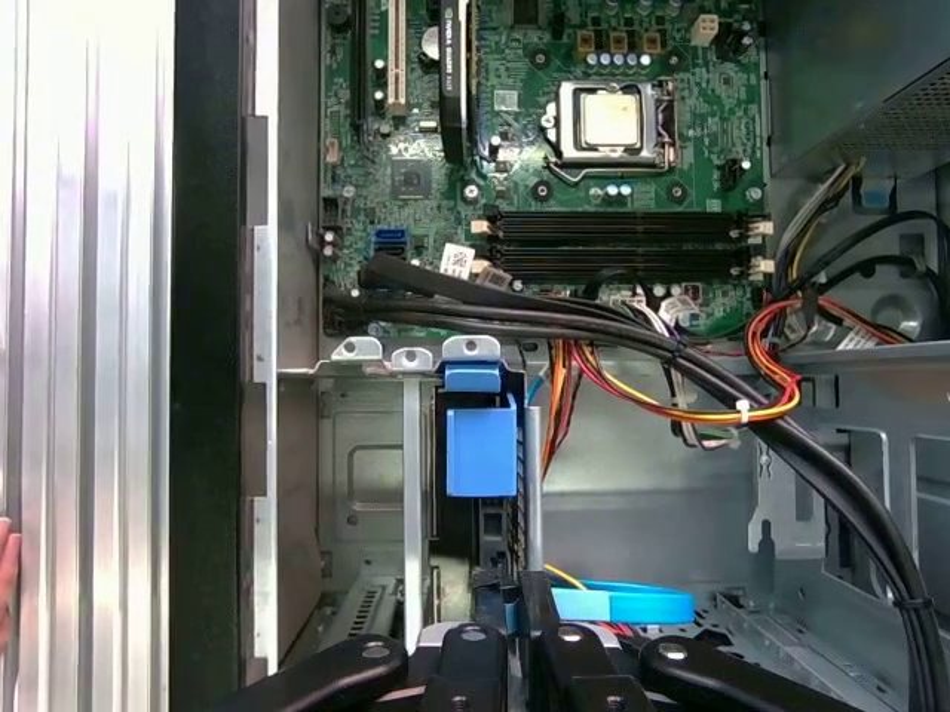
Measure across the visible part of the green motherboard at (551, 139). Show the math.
Physical span ~ 24.6 cm
Edges: (323, 144), (763, 135)
Span in pixels = sqrt((763 - 323)**2 + (144 - 135)**2) = 440 px
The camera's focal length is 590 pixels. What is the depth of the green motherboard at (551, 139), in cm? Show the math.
Distance from the camera = focal length * physical span / span in pixels = 590 * 24.6 / 440 = 33.0 cm
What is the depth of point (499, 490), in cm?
17.4
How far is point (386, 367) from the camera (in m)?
0.18
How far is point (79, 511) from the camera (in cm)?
32.4
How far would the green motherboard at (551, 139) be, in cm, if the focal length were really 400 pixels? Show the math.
Distance from the camera = focal length * physical span / span in pixels = 400 * 24.6 / 440 = 22.4 cm
